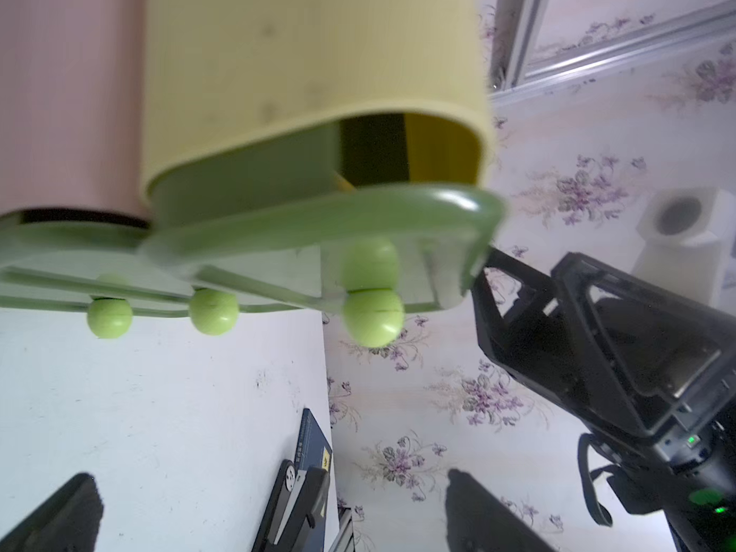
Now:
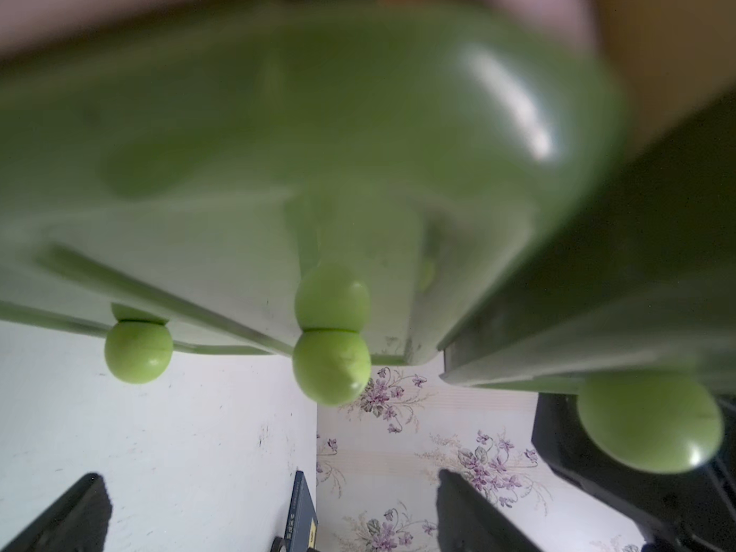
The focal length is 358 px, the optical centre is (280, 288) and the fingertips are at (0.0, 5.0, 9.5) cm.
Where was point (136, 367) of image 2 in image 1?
[106, 328]
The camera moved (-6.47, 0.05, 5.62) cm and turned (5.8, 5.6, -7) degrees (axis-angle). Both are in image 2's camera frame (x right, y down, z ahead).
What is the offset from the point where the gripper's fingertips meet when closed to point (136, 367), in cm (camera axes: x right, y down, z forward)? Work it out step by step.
In image 1: (106, 328)
Lens distortion: small
Corrected for the turn = (106, 328) rotated by (-5.8, -5.6, 7) degrees = (51, 343)
Disparity in x = 51 - 136 = -85 px
Pixels from centre = 51 - 280 = -229 px
Depth = (focal length * move right - pixels from centre * move ahead) / disparity = (358 * (-6.47) - (-229) * 5.62) / (-85) = (-2316.26 - (-1286.98)) / (-85) = -1029.28 / (-85) = 12.1 cm
Right of the camera ≈ -4.9 cm
Down from the camera ≈ 2.5 cm
Offset = (right, down, depth) - fingertips = (-4.9, 2.5, 12.1) - (0.0, 5.0, 9.5) = (-4.9, -2.5, 2.6) cm
Would the fingertips close on that exact spot? no
